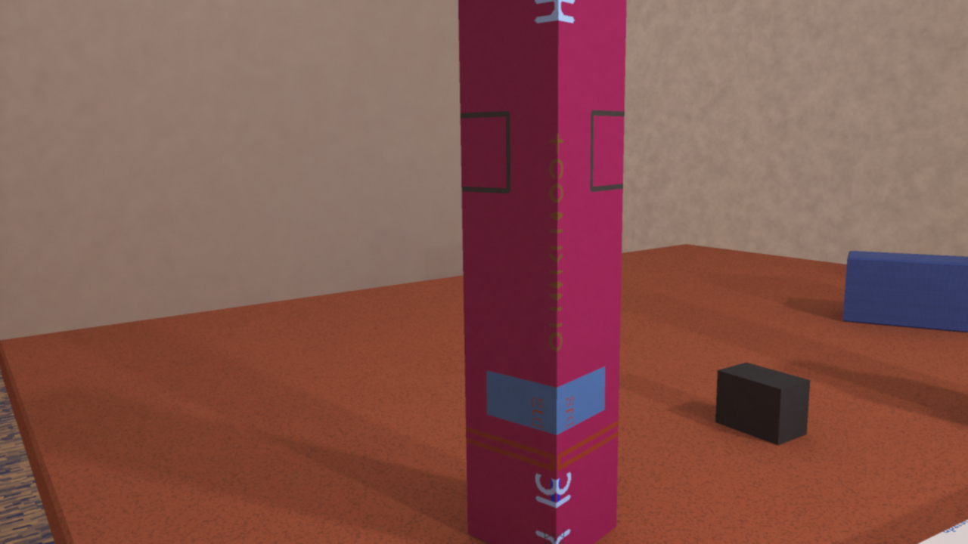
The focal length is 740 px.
The camera sees the block at pixel <762, 403> at a depth of 0.4 meters.
From the block at pixel <762, 403> to point <44, 279> it is 3.0 meters.
In camera coordinates, point <849, 75> has a depth of 3.0 meters.
